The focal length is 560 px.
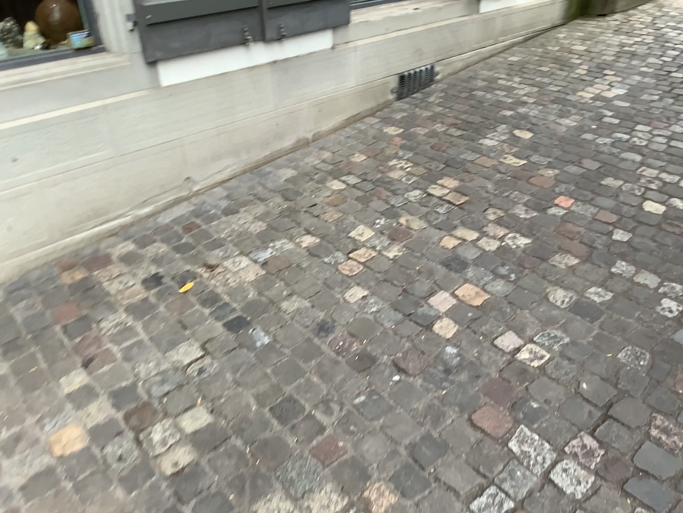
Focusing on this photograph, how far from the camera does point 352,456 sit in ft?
5.01

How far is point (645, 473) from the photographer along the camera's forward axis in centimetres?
145

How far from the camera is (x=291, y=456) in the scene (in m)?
1.54

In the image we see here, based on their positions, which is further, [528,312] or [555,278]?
[555,278]

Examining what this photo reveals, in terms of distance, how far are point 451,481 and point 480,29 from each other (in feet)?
11.3

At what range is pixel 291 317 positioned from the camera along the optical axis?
6.60 ft

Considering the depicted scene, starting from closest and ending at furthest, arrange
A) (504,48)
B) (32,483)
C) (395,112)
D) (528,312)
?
(32,483), (528,312), (395,112), (504,48)

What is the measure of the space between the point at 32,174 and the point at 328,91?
163cm

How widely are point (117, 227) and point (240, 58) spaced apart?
0.99 meters

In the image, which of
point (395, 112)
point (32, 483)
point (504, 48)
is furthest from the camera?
point (504, 48)

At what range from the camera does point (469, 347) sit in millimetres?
1849

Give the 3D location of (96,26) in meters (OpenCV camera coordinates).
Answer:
(-1.02, -0.98, 2.41)

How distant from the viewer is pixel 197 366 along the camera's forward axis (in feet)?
6.03

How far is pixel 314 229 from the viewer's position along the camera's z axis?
2486mm

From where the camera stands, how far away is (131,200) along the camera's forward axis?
2582 millimetres

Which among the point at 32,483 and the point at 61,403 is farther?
the point at 61,403

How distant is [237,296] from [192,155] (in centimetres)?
93

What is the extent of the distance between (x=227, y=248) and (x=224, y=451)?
40.4 inches

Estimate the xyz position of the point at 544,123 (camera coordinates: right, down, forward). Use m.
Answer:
(1.23, -0.79, 3.32)

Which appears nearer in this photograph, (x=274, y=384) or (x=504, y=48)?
(x=274, y=384)

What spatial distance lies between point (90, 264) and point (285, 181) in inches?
40.1

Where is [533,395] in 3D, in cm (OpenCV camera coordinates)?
(58, 41, 167)

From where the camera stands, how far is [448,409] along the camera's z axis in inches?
64.8
